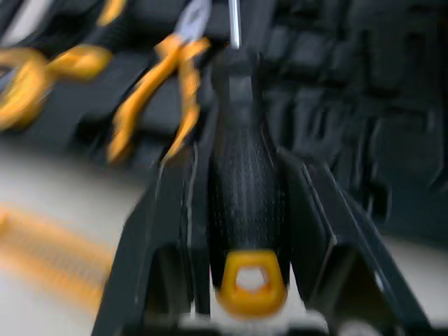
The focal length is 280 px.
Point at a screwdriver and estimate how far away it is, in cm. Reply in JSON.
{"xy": [248, 188], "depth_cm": 7.0}
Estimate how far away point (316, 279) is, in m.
0.059
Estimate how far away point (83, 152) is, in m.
0.176
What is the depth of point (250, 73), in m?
0.096
